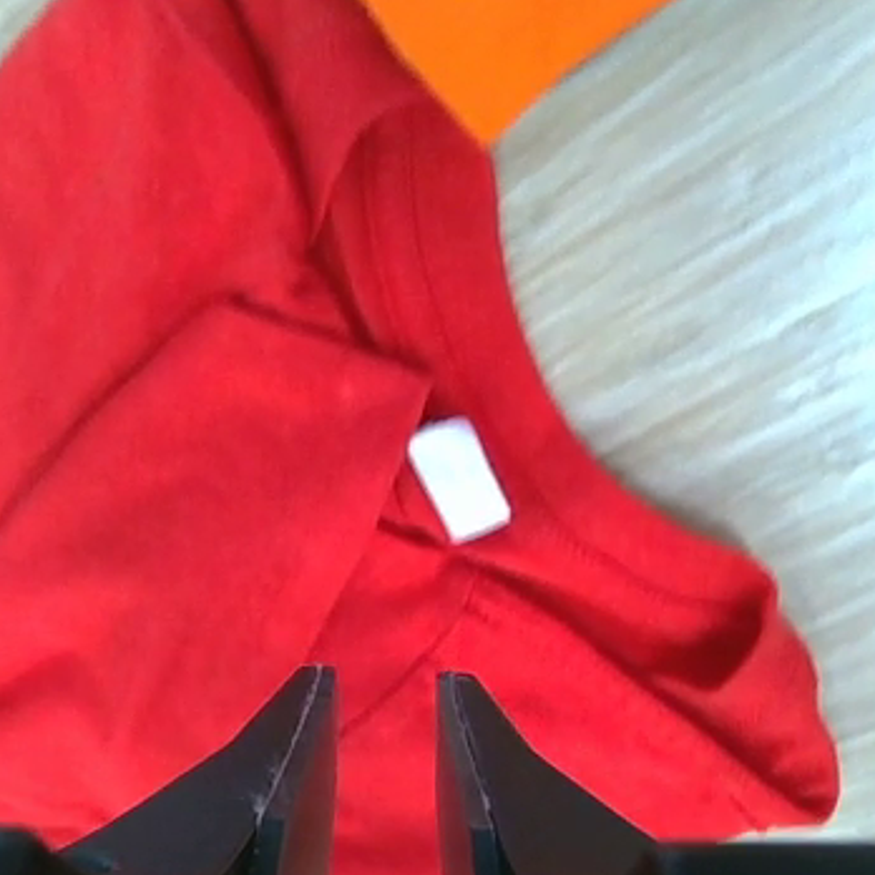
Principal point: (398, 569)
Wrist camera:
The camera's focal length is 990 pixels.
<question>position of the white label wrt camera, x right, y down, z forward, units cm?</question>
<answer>[1.1, -2.7, 22.2]</answer>
